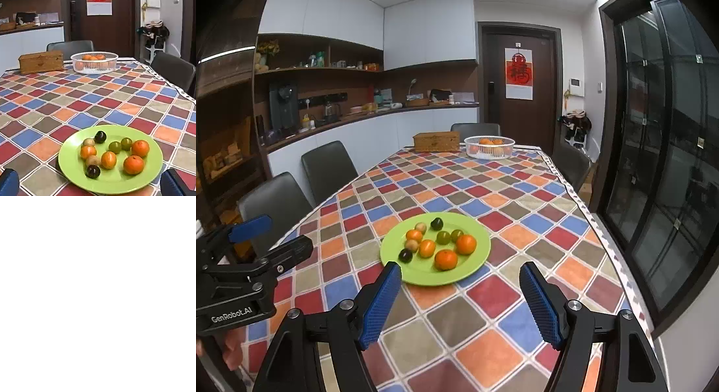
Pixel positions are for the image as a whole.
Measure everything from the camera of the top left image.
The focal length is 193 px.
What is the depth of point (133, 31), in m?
2.35
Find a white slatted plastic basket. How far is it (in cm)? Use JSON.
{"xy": [94, 62], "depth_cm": 94.5}
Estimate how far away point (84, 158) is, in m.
0.39
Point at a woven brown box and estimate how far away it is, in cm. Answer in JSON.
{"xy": [41, 63], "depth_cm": 102.6}
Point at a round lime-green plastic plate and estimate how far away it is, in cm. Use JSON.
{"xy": [111, 186], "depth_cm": 32.8}
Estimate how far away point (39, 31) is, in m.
1.86
